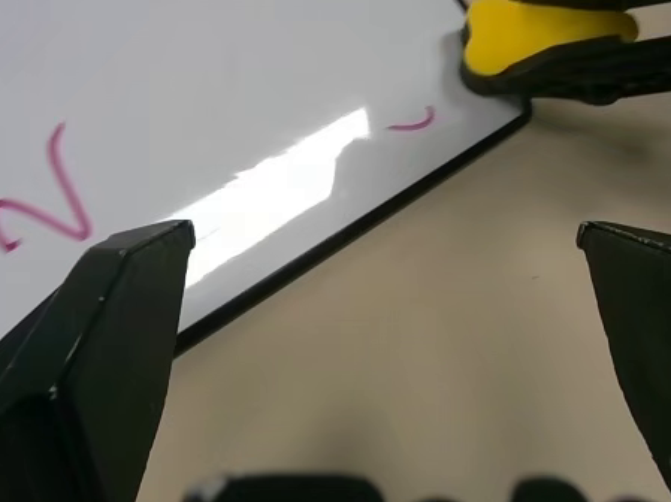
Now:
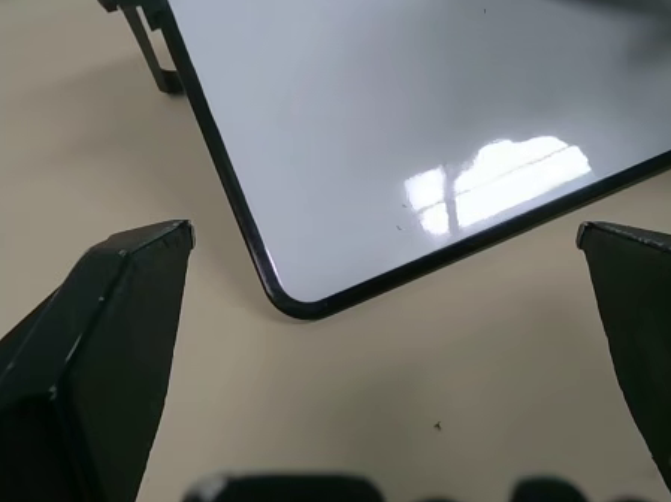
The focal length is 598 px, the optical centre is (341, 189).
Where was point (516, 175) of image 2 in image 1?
hidden
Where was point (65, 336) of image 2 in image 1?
on the gripper
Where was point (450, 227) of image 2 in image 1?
hidden
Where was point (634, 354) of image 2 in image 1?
on the gripper
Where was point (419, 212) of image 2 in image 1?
hidden
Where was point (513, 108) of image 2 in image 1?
[136, 223]
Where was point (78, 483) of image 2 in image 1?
on the gripper
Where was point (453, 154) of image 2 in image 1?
hidden
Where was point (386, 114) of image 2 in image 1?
out of view
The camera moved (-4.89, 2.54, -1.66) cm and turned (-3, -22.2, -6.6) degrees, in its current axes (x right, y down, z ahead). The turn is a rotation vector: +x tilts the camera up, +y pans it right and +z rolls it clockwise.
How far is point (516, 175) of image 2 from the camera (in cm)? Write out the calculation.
Match in image 1: hidden, so can't triangulate
Depth ~ 19.8 cm
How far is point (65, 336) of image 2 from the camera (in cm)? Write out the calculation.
Match in image 1: it moves with the camera, so can't triangulate
Depth ~ 6.3 cm
